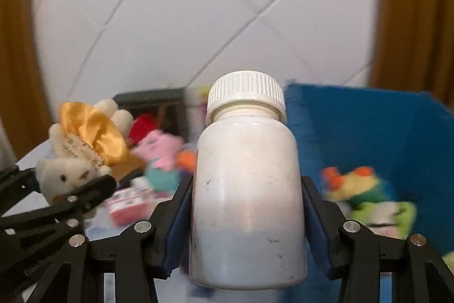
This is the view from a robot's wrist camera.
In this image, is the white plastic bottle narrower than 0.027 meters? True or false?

False.

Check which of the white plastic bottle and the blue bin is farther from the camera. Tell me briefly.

The blue bin is the more distant one.

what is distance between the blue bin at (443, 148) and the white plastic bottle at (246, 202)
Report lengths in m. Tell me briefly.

It comes to 0.563 meters.

